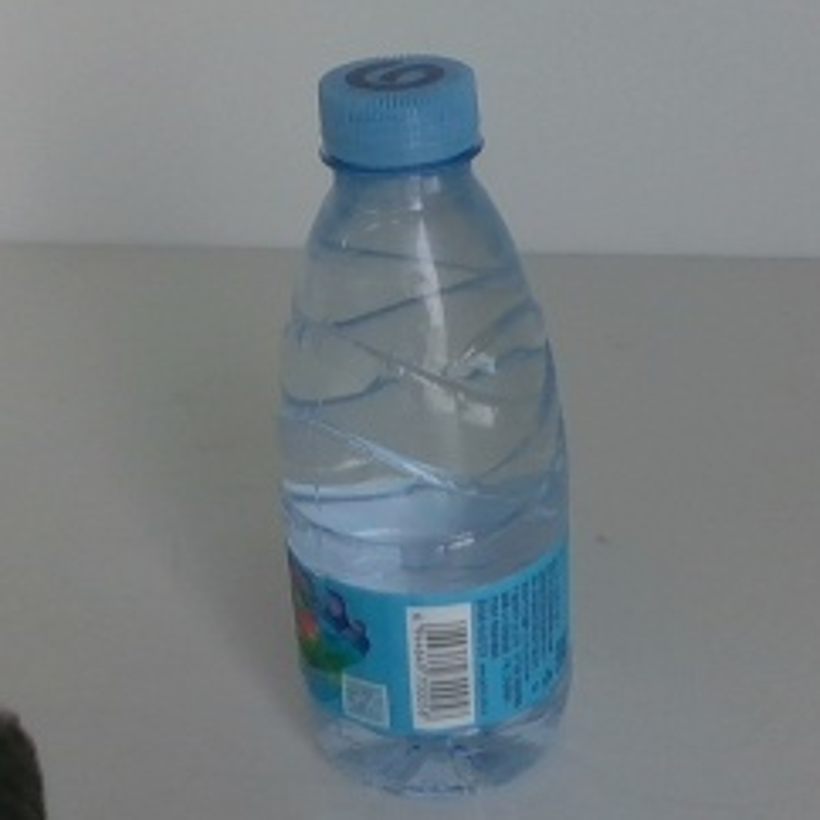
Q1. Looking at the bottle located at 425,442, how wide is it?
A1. About 6.1 cm

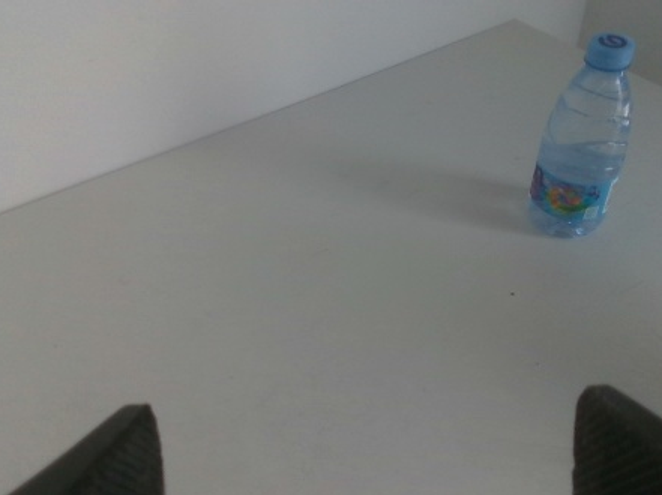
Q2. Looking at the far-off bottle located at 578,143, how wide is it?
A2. About 6.3 cm

